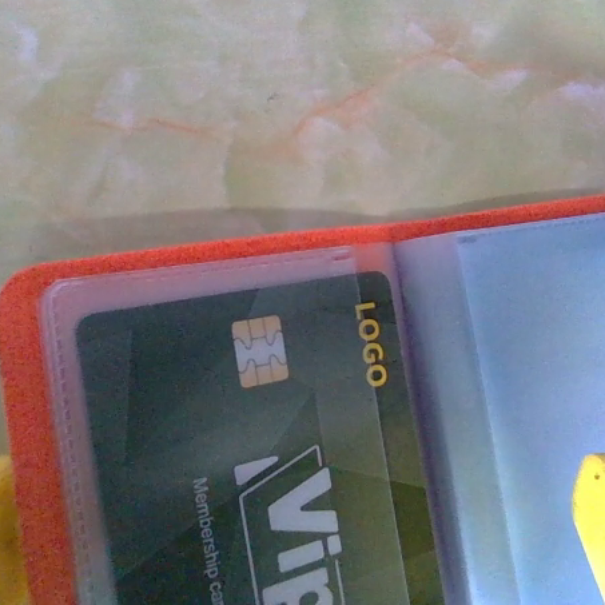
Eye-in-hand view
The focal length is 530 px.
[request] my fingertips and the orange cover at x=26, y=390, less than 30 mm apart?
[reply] No.
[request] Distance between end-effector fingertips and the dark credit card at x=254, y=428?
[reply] Approximately 1.4 cm.
